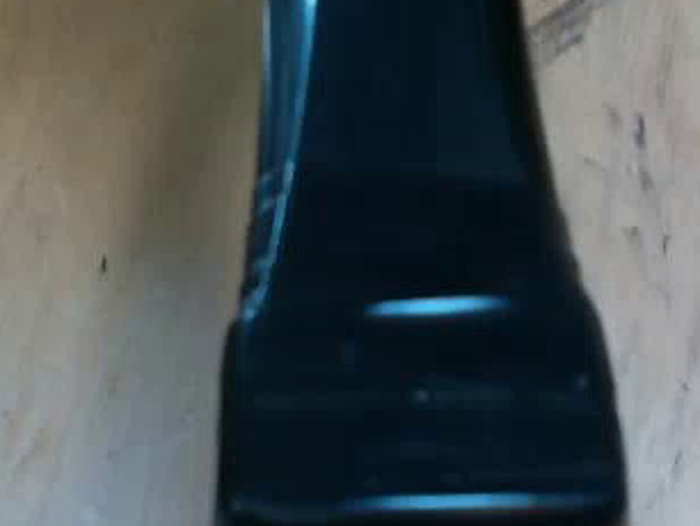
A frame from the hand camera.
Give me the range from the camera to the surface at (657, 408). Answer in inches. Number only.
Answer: 10.3
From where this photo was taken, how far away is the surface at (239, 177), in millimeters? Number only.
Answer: 290
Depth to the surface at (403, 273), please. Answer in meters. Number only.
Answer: 0.101
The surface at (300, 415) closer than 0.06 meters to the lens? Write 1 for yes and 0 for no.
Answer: 0
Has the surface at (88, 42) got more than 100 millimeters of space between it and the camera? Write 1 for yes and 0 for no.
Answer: 1
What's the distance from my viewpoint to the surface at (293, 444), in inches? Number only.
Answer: 3.6
